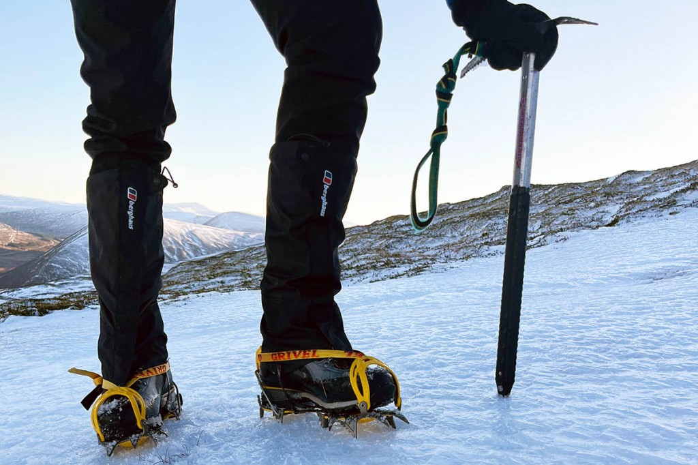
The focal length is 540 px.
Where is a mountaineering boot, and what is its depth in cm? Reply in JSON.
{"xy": [328, 386], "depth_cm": 82.1}
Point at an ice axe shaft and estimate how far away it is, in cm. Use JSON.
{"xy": [520, 218], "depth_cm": 86.9}
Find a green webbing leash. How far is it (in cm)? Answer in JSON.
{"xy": [439, 133], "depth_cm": 90.9}
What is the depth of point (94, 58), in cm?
87.3
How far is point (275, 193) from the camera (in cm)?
88.0
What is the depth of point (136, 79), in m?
0.89
